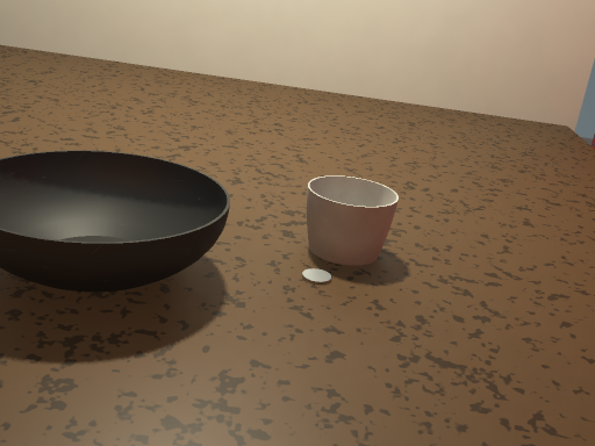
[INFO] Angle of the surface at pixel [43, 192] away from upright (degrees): 37
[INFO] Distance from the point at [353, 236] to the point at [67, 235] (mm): 185
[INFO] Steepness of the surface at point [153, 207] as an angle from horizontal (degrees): 44
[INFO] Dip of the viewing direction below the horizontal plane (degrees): 21
